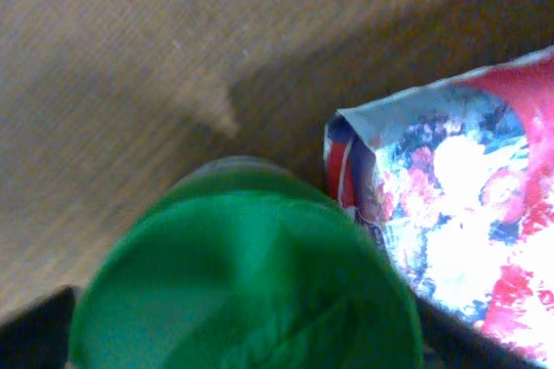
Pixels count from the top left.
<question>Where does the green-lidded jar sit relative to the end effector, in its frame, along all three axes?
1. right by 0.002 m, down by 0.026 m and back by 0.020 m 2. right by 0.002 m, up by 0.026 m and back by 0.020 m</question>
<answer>2</answer>
